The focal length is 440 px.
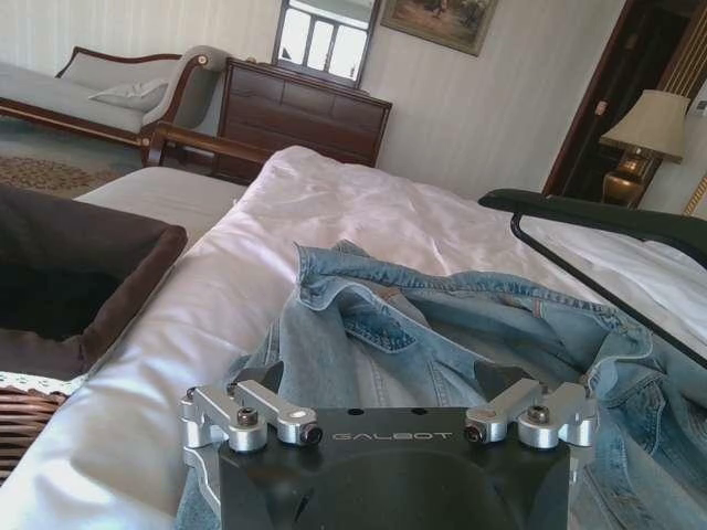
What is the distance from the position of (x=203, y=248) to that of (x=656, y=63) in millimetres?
4008

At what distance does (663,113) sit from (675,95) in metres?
0.10

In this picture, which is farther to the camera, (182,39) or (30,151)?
(182,39)

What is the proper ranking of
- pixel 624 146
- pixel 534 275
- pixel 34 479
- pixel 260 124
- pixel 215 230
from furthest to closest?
1. pixel 260 124
2. pixel 624 146
3. pixel 534 275
4. pixel 215 230
5. pixel 34 479

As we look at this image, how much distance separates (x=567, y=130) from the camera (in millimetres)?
3696

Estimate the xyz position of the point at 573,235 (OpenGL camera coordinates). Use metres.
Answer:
(0.774, 0.123, -1.539)

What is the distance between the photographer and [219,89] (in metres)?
3.32

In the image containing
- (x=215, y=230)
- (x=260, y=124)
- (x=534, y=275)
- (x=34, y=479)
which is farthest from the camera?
(x=260, y=124)

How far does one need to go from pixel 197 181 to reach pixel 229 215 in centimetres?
82.2

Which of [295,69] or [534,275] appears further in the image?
[295,69]

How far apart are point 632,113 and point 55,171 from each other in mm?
3331

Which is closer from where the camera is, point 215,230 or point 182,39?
point 215,230

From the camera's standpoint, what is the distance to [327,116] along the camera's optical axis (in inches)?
121.50

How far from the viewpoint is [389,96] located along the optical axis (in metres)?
3.52

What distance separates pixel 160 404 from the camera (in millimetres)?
339

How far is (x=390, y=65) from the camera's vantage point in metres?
3.43

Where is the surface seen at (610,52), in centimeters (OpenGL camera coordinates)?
(197.5, 169.3, -335.2)

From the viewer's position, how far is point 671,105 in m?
2.29

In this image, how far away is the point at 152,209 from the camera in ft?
4.00

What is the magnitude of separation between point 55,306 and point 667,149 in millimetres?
2802

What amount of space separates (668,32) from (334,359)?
4117 millimetres

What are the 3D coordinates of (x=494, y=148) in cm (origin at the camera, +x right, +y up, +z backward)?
(119.2, 104.9, -373.6)

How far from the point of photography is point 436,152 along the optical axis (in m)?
3.73
